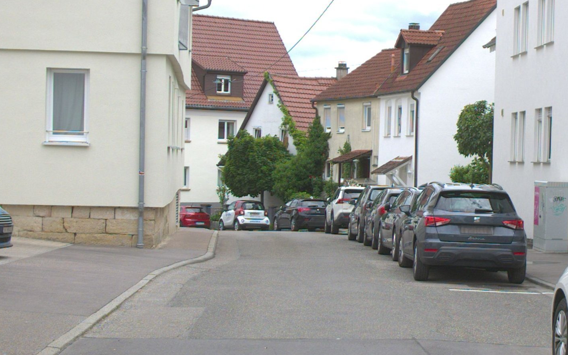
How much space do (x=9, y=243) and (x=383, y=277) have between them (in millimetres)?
5777

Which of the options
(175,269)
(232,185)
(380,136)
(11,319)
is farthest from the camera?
(232,185)

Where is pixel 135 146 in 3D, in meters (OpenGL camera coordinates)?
(-2.90, 0.61, -26.84)

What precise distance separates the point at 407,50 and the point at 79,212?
143 ft

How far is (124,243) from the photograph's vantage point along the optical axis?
2698 cm

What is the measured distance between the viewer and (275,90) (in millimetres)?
75064

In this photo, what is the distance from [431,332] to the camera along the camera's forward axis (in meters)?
13.6

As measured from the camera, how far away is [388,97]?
206 ft

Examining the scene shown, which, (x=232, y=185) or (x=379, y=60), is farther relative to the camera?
(x=232, y=185)

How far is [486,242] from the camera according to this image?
20548 mm

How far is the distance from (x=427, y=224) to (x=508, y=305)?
4138 mm

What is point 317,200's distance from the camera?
56804mm

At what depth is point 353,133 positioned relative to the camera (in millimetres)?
66405

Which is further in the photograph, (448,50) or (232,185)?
(232,185)

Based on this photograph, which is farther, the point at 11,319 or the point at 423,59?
the point at 423,59

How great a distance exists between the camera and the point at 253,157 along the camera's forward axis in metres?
71.3

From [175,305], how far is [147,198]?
35.3ft

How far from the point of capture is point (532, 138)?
35143 millimetres

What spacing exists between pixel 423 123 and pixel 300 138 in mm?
16003

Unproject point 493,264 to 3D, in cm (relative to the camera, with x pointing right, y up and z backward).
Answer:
(316, -131, -2056)

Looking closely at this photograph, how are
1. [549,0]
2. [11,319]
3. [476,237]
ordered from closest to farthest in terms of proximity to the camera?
[11,319], [476,237], [549,0]

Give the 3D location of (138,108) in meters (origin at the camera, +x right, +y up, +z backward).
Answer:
(-2.84, 1.33, -26.87)

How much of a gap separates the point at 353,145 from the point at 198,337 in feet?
175
